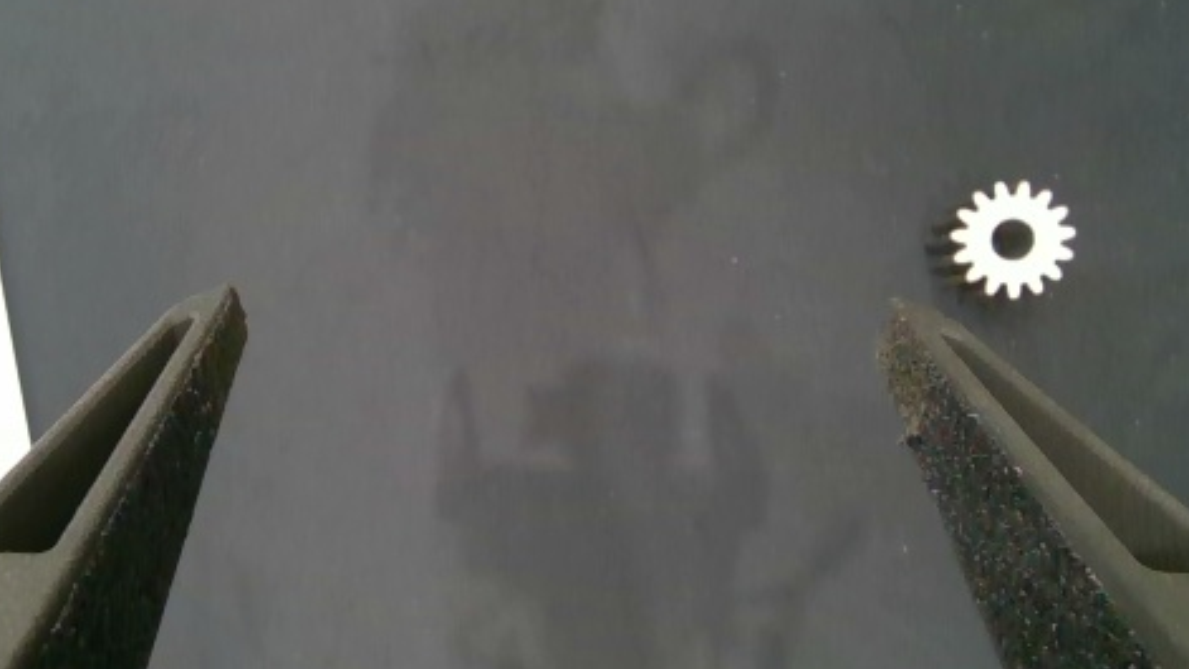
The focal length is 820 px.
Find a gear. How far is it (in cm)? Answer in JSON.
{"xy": [1011, 233], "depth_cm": 30.4}
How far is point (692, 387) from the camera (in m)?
0.337
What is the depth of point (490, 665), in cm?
34.8
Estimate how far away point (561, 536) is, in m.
0.344
